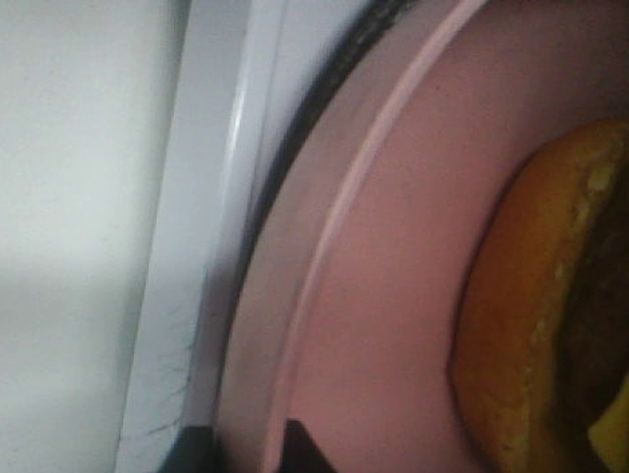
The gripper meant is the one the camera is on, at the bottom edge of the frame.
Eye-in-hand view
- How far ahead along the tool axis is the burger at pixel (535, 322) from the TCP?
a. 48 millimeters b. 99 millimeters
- a
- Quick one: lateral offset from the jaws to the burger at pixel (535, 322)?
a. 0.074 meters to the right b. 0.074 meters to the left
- a
